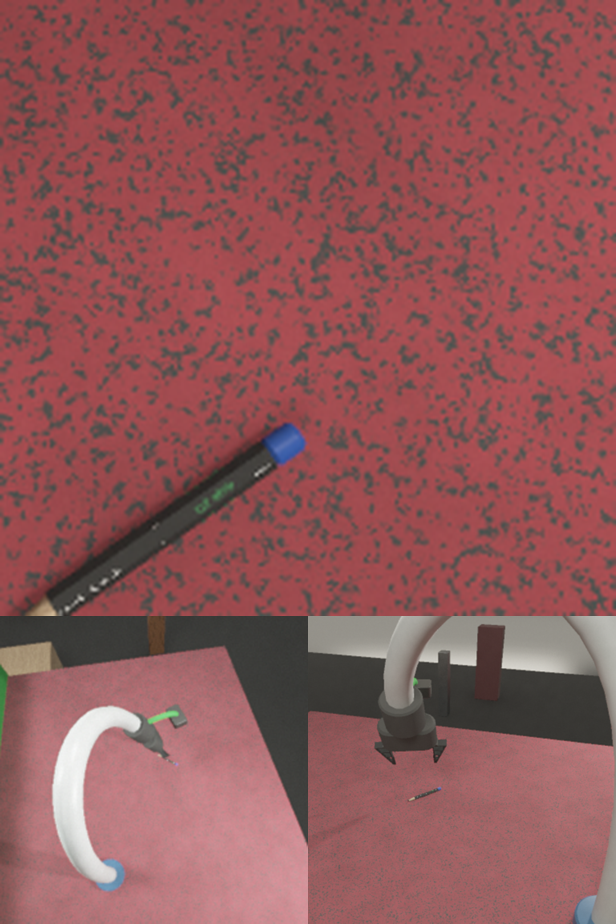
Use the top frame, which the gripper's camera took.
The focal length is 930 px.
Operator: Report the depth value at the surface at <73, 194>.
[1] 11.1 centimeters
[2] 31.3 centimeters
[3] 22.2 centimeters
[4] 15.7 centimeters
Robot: [3]
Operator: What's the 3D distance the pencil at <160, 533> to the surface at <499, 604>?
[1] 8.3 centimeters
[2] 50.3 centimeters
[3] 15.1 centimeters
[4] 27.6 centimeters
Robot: [1]
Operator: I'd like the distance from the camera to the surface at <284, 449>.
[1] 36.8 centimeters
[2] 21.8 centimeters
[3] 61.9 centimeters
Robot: [2]
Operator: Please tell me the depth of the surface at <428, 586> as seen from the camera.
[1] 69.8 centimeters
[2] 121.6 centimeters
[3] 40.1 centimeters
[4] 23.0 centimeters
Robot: [4]
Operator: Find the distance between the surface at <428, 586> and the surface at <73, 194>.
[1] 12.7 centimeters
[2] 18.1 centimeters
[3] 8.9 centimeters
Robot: [1]
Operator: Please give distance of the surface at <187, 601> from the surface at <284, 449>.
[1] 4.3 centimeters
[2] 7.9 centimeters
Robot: [1]
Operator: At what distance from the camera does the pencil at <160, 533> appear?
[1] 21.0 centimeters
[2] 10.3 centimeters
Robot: [1]
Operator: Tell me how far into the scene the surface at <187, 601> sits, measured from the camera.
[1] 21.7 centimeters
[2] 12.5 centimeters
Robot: [1]
